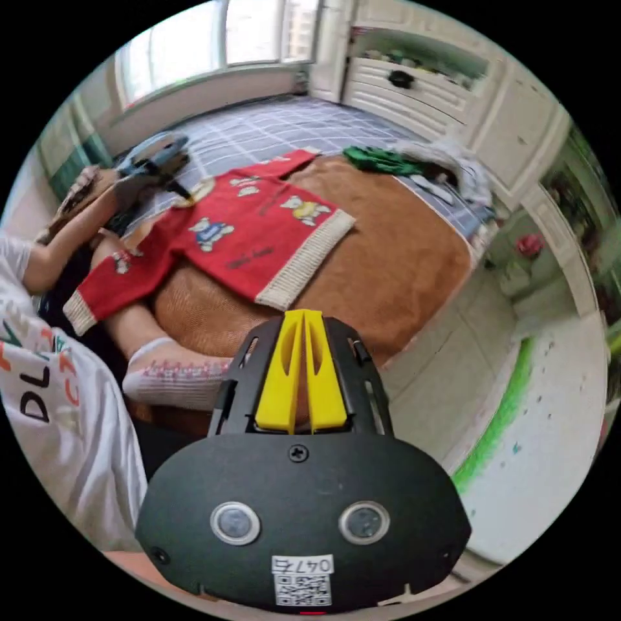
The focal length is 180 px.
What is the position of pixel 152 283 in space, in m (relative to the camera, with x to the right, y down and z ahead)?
(-0.381, -0.079, 0.327)

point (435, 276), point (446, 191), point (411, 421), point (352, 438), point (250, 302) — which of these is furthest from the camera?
point (411, 421)

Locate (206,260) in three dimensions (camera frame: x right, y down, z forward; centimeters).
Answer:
(-25.0, -13.3, 37.3)

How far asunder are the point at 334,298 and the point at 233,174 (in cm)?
58.9

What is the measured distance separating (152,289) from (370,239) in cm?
58.2

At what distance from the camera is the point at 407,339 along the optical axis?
394mm

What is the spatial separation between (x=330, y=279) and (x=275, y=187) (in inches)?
14.80

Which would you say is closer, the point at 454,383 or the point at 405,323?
the point at 405,323

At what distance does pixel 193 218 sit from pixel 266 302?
365 millimetres

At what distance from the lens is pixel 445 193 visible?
0.656 meters

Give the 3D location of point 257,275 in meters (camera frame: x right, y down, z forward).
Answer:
(-0.122, -0.091, 0.380)

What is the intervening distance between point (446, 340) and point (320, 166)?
125.4 cm

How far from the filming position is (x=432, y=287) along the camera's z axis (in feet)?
1.480

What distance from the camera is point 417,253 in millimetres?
485

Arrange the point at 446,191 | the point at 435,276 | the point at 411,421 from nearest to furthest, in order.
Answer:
the point at 435,276 → the point at 446,191 → the point at 411,421

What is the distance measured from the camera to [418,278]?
452mm

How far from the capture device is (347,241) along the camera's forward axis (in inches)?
17.96

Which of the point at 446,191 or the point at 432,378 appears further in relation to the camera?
the point at 432,378

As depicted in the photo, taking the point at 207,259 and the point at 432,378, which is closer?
the point at 207,259

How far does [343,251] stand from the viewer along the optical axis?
1.447 ft

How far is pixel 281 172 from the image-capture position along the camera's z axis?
524mm

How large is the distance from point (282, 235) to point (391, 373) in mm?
910

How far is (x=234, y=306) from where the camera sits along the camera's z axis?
1.173 feet
